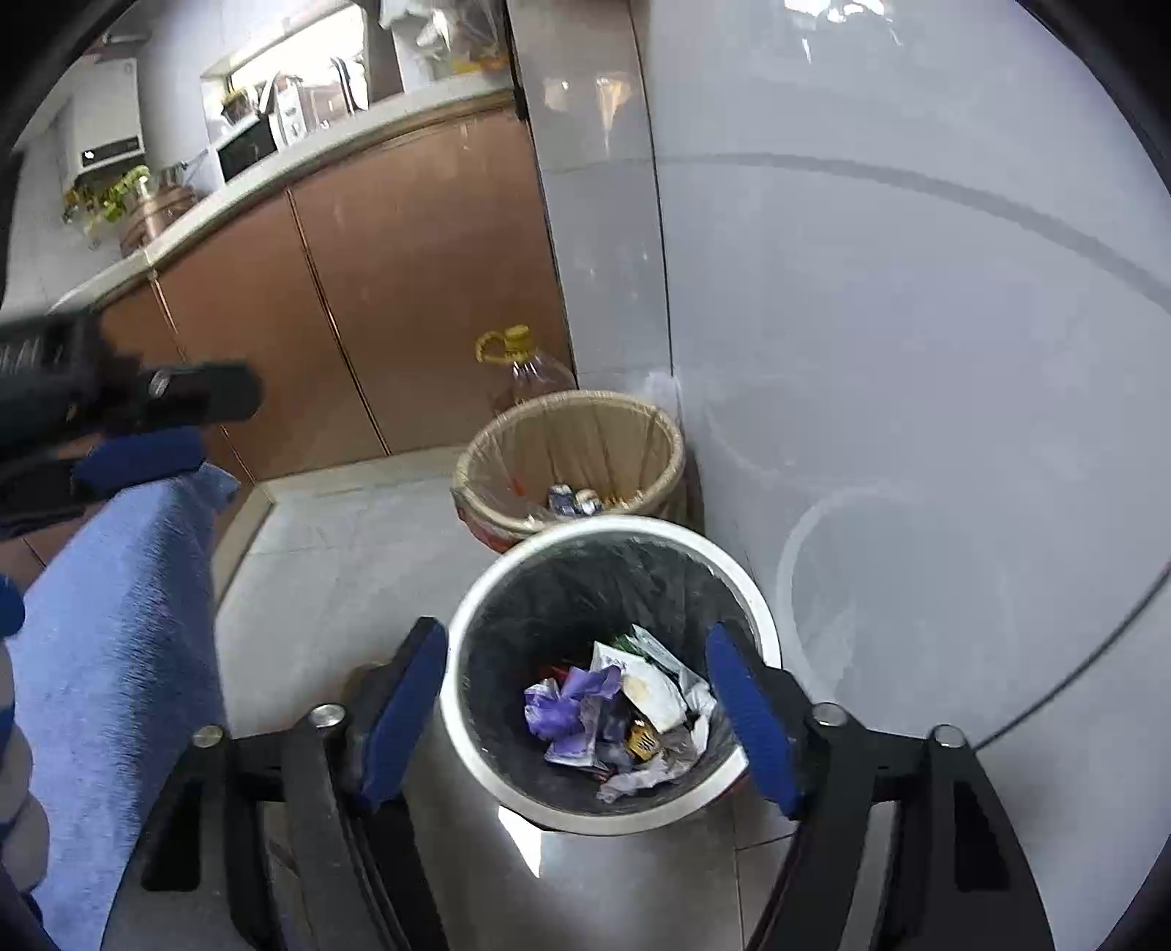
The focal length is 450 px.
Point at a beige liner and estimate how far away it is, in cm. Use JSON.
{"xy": [571, 432], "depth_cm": 67.3}
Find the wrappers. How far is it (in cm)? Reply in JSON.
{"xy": [643, 739], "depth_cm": 40.3}
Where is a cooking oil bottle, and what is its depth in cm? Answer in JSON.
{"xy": [524, 370], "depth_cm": 72.5}
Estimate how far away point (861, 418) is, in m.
0.159
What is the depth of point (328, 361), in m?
0.790
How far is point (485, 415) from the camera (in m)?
0.899
